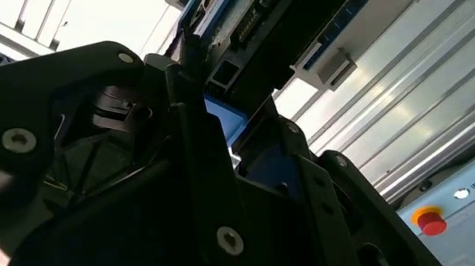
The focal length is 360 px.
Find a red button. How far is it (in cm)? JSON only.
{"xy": [431, 223], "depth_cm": 42.3}
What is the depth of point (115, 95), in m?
0.106
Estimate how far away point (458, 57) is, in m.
0.374
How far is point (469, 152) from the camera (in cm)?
43.3
